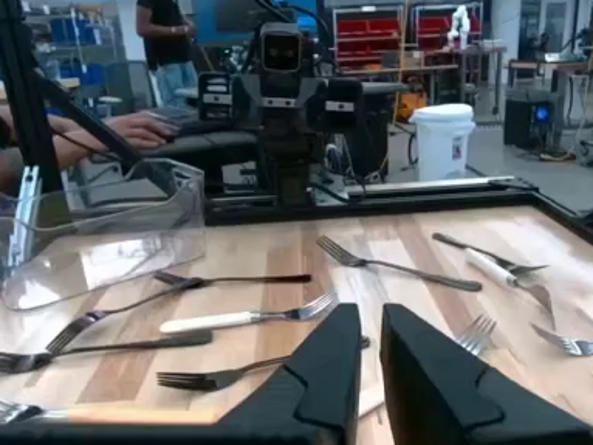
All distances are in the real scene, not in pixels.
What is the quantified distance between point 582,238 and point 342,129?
0.340 meters

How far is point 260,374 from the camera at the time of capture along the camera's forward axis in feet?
1.310

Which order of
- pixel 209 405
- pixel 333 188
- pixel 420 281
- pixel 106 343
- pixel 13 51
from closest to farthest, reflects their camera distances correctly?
pixel 209 405, pixel 106 343, pixel 420 281, pixel 13 51, pixel 333 188

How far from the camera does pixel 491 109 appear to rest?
4887 mm

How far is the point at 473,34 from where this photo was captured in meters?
4.551

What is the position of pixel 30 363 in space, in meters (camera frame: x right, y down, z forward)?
(-0.230, 0.122, 0.438)

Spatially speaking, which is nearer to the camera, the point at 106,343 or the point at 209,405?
the point at 209,405

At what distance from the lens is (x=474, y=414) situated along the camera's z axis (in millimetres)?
60

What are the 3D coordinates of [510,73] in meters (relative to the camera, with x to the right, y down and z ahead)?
(2.023, -1.404, 4.692)

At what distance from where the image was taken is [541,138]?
4522 millimetres

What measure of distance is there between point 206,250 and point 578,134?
478.6cm

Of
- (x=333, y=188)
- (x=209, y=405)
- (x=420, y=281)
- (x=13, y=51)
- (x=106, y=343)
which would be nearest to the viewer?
(x=209, y=405)

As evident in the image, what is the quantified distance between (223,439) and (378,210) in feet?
2.450

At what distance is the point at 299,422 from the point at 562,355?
404 millimetres

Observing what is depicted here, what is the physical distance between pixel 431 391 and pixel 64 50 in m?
5.040

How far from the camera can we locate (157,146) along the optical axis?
106.7cm

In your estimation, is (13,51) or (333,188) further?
(333,188)

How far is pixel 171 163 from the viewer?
706mm

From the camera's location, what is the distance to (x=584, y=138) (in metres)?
4.426

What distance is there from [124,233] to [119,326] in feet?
0.425

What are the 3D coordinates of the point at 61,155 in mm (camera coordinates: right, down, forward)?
(-352, -99, 771)

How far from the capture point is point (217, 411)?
1.176 ft

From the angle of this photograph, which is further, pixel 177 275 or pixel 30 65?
pixel 30 65
